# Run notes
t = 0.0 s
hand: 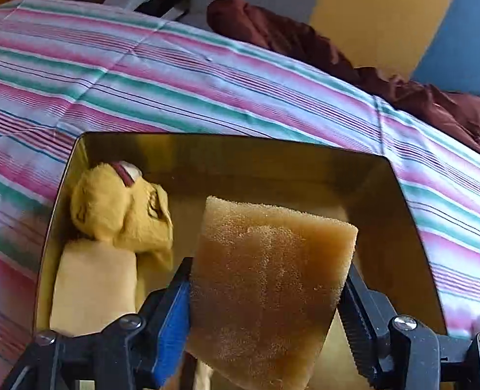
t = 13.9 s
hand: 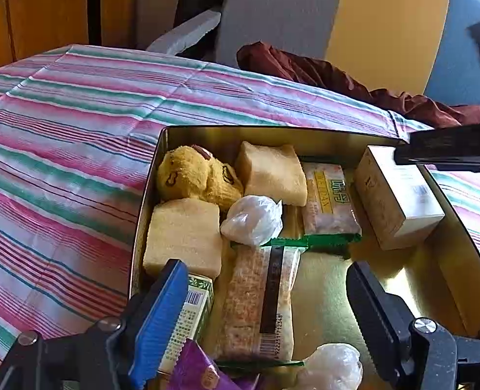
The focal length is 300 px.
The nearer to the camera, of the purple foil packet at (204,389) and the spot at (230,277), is the purple foil packet at (204,389).
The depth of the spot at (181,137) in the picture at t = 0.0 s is 22.8 cm.
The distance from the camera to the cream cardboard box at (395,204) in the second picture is 24.3 cm.
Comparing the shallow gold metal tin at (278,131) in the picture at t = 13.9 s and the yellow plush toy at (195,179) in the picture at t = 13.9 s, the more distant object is the shallow gold metal tin.
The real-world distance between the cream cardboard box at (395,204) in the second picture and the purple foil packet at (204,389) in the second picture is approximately 21.4 cm.
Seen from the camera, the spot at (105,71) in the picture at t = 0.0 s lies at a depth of 32.0 cm.
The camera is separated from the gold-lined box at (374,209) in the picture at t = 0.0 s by 27.3 cm.
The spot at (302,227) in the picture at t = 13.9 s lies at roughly 26.8 cm from the camera.
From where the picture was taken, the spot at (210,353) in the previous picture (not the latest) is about 9.7 cm away.
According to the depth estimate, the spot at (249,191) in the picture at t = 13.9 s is 26.1 cm from the camera.
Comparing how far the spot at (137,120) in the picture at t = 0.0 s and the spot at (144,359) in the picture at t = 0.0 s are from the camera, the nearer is the spot at (144,359) in the picture at t = 0.0 s.
